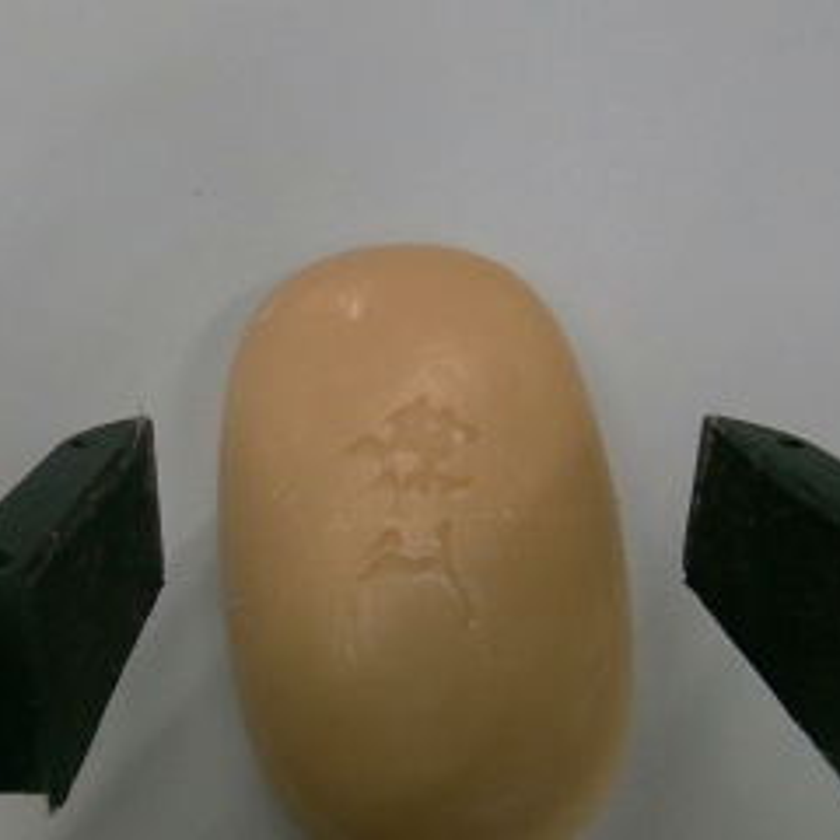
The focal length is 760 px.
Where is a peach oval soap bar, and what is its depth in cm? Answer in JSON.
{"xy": [421, 533], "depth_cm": 10.4}
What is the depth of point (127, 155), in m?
0.153
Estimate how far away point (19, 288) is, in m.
0.144
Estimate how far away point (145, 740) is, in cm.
11.9
